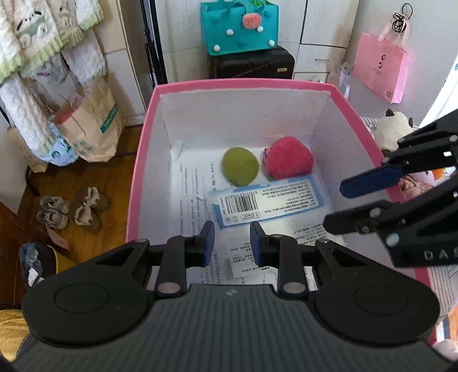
> Compute the position of the green ball relative to the camera in cm. Axis convention: x forward, y right, z down.
(24.0, 1.2, -0.7)
> Report x, y, z in cm for the fuzzy pink toy, relative to the camera, with axes x forward, y right, z down.
(24.5, 6.8, -1.7)
